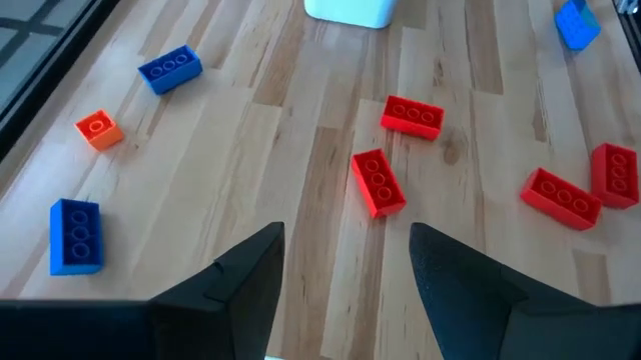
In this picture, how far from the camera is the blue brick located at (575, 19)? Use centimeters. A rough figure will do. Roughly 44 cm from the viewpoint.
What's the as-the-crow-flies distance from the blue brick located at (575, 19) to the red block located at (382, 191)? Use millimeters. That's roughly 385 mm.
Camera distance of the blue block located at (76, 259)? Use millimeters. Approximately 271 mm.
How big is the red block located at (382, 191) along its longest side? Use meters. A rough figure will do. 0.07 m or so.
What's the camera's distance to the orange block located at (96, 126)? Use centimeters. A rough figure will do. Depth: 34 cm.
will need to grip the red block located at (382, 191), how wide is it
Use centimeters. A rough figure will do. Maybe 4 cm.
